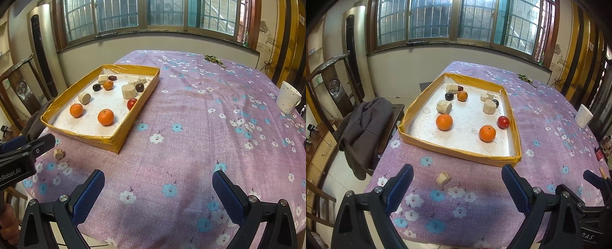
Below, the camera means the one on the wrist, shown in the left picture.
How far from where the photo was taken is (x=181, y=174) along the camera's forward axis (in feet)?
0.59

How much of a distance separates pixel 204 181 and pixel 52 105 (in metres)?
0.38

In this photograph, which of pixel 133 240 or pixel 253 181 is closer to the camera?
pixel 133 240

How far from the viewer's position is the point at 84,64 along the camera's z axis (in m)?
1.51

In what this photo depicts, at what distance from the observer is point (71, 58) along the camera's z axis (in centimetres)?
143.6

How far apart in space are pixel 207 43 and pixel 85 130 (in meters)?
1.43

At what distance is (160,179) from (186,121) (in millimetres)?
141

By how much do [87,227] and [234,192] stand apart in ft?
0.59

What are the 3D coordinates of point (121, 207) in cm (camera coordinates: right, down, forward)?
(-4.3, 10.9, 14.5)

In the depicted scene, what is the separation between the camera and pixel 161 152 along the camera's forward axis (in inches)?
8.40

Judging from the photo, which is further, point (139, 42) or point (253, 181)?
point (139, 42)

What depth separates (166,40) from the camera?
3.903 feet

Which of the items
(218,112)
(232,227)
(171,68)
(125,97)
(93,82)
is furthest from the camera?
(171,68)

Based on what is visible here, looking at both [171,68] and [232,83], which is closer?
[232,83]

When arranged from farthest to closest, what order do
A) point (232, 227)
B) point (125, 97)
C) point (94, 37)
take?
point (94, 37), point (125, 97), point (232, 227)

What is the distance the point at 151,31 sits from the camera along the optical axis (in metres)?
1.15

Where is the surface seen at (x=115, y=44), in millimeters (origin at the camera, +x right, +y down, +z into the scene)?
(-448, -957, 1296)

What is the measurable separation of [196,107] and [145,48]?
4.254 ft

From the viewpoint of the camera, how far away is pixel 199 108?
30.1cm

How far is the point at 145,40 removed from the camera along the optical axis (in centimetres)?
122.3

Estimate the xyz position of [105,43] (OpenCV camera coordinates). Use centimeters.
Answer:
(-58.6, -99.7, 129.2)

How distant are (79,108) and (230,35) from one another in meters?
1.64

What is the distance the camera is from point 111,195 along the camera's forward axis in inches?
6.18
